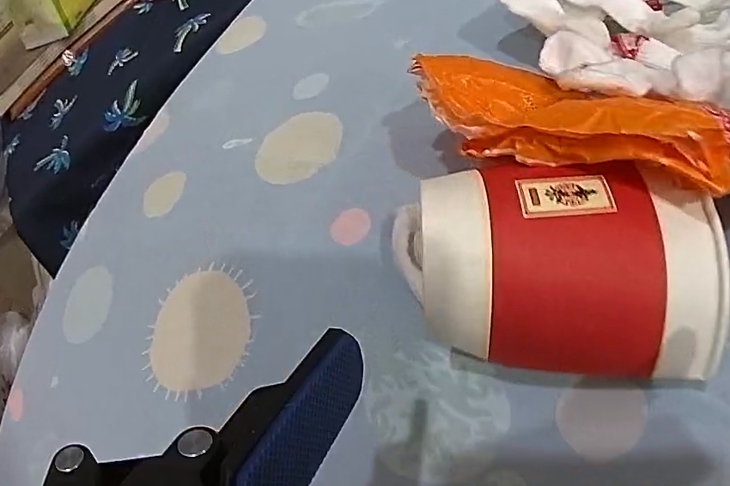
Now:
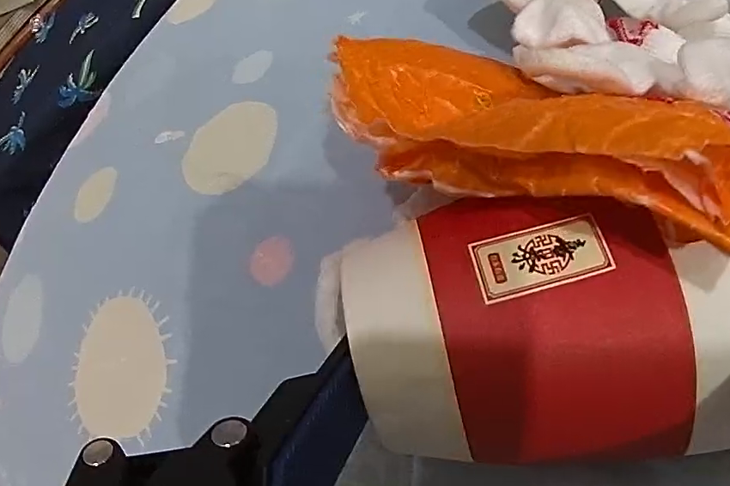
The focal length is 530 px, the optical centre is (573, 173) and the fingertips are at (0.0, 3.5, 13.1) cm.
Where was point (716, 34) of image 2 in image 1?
[694, 42]
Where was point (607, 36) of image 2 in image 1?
[613, 51]
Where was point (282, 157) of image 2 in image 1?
[350, 151]
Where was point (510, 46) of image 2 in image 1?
[537, 62]
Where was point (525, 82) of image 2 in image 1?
[556, 87]
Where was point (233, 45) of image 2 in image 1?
[288, 69]
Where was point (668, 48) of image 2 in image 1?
[659, 57]
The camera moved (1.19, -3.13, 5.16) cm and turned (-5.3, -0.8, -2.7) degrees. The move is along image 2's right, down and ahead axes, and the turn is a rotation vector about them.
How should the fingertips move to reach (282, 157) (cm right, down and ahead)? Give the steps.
Same point in image 1: (350, 151)
Lens distortion: too large to triangulate
Depth ~ 18.6 cm
Right of the camera ~ -11.5 cm
Down from the camera ~ -0.6 cm
From the fingertips = (right, down, depth) - fingertips = (-11.5, -0.6, 18.6) - (0.0, 3.5, 13.1) = (-11.5, -4.1, 5.5) cm
Between the fingers? no
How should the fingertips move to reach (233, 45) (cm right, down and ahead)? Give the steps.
Same point in image 1: (288, 69)
Lens distortion: too large to triangulate
Depth ~ 23.4 cm
Right of the camera ~ -18.1 cm
Down from the camera ~ -6.8 cm
From the fingertips = (right, down, depth) - fingertips = (-18.1, -6.8, 23.4) - (0.0, 3.5, 13.1) = (-18.1, -10.3, 10.3) cm
Between the fingers? no
